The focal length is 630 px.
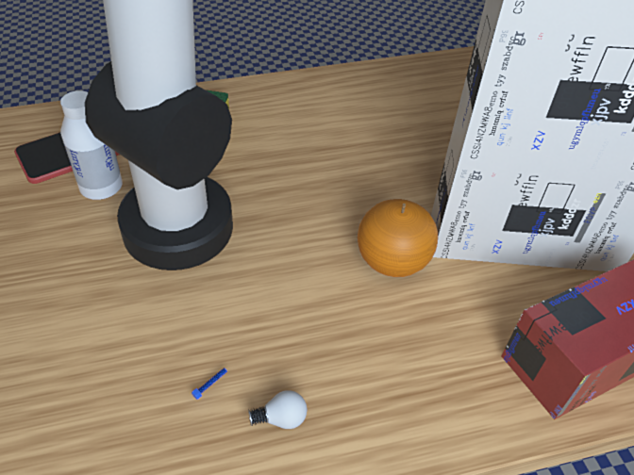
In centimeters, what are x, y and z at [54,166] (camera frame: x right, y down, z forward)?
(-29.7, -8.1, 69.3)

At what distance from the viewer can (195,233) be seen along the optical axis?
59.8cm

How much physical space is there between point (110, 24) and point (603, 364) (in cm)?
44.5

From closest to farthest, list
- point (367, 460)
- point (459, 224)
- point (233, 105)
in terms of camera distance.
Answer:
point (367, 460) → point (459, 224) → point (233, 105)

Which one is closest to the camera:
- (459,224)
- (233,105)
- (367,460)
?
(367,460)

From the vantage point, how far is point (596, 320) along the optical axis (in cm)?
50.5

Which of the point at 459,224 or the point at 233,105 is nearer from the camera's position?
the point at 459,224

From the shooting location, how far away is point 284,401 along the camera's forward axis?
0.490m

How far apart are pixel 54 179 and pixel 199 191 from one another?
213 millimetres

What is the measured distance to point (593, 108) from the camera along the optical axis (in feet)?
1.627

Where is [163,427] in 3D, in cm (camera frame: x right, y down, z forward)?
(-12.4, 15.4, 50.1)

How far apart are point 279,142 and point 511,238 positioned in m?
0.293

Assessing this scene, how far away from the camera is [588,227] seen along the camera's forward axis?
1.938 ft

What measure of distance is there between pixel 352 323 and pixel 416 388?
83 mm

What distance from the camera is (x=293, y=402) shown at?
0.490 m

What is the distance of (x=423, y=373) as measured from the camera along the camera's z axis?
0.547m

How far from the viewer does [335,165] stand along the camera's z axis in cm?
72.5

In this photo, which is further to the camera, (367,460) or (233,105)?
(233,105)

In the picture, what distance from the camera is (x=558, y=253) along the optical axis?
2.030ft

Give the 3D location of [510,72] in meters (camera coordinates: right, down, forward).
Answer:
(0.144, -0.124, 0.476)

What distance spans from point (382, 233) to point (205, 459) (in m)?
0.246

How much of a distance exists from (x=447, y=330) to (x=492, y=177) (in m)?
0.143
